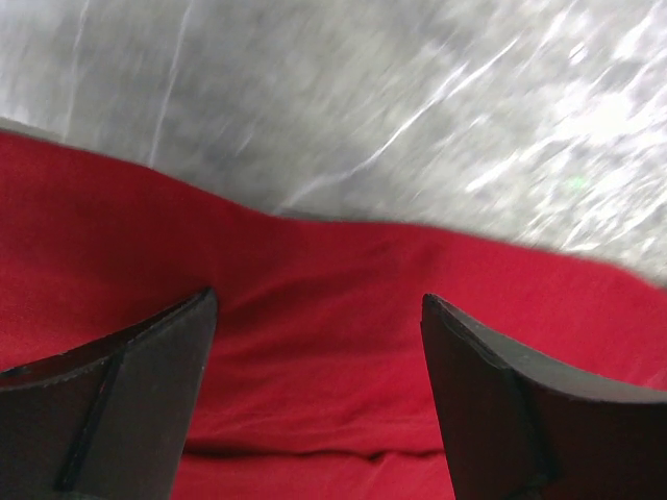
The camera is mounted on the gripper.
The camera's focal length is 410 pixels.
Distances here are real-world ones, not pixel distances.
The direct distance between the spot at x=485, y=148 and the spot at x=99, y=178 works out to 141 mm.
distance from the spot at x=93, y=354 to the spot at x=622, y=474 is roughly 94 mm
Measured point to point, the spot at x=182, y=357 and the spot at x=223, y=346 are 43 mm apart.
